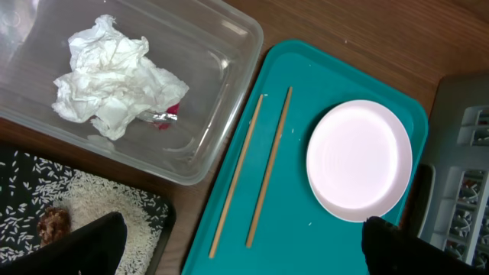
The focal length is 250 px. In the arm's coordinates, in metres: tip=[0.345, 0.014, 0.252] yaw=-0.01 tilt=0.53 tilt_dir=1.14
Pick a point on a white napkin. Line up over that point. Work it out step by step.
White napkin: pixel (116, 86)
Where the gripper would land: (205, 173)
Gap right in the image ≈ -0.097 m
Gap up in the image ≈ 0.093 m
Image right, in the arm's axes = (cos(yaw), sin(yaw)) = (cos(-0.01), sin(-0.01)) = (1.000, -0.010)
Image up, in the arm's axes = (-sin(yaw), cos(yaw)) = (0.010, 1.000)
Move = gap right × image right + gap up × image up = -0.097 × (1.000, -0.010) + 0.093 × (0.010, 1.000) = (-0.096, 0.094) m
New position = tip + move = (0.345, 0.014) + (-0.096, 0.094) = (0.249, 0.108) m
Distance to move = √((-0.096)² + 0.094²) = 0.134 m
Already lined up (within 0.02 m)? 0.134 ≥ 0.02, so no
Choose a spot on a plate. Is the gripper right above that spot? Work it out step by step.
Plate: pixel (359, 161)
Where the gripper would land: (205, 173)
Gap right in the image ≈ 0.252 m
Gap up in the image ≈ 0.005 m
Image right, in the arm's axes = (cos(yaw), sin(yaw)) = (cos(-0.01), sin(-0.01)) = (1.000, -0.010)
Image up, in the arm's axes = (-sin(yaw), cos(yaw)) = (0.010, 1.000)
Move = gap right × image right + gap up × image up = 0.252 × (1.000, -0.010) + 0.005 × (0.010, 1.000) = (0.252, 0.002) m
New position = tip + move = (0.345, 0.014) + (0.252, 0.002) = (0.597, 0.016) m
Distance to move = √(0.252² + 0.002²) = 0.252 m
Lined up (within 0.02 m)? 0.252 ≥ 0.02, so no
